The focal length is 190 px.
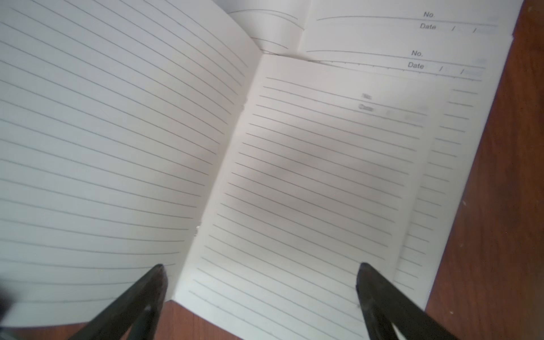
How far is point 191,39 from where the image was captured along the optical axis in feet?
0.472

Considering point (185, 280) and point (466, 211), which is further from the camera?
point (185, 280)

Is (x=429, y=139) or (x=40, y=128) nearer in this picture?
(x=40, y=128)

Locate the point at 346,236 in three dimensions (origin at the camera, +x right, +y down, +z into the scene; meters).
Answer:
(0.064, 0.049, 0.145)

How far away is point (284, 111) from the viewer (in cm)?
16.8

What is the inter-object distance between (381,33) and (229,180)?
16.7 centimetres

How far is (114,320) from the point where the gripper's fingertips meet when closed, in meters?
0.059

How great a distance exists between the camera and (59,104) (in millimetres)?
110

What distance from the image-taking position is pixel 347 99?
152 mm

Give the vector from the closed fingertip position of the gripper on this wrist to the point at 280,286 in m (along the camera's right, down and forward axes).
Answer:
(0.014, 0.044, 0.066)

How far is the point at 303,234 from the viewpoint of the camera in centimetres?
15.7

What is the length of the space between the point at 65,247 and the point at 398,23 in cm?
27.3

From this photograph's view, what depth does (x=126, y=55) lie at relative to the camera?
124 millimetres

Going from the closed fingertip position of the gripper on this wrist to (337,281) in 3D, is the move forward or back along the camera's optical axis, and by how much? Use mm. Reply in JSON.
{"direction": "forward", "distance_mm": 52}

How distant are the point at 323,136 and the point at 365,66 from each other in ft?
0.197

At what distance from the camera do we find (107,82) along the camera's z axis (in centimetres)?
12.1

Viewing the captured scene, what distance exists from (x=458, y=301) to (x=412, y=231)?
0.047 meters

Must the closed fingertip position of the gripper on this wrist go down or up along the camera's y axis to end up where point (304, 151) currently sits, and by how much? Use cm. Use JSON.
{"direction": "up", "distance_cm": 6.3}

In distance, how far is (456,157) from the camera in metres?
0.127

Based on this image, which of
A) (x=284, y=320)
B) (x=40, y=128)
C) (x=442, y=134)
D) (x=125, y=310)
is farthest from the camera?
(x=284, y=320)

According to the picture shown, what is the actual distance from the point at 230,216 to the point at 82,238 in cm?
10.2

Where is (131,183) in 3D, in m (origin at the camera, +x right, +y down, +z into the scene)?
(-0.093, 0.011, 0.135)

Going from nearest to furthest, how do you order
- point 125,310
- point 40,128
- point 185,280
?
1. point 125,310
2. point 40,128
3. point 185,280

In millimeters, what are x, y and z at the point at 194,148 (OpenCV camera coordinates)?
(-57, -14, 158)

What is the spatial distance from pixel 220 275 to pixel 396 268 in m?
0.144

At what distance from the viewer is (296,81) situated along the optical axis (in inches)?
6.59
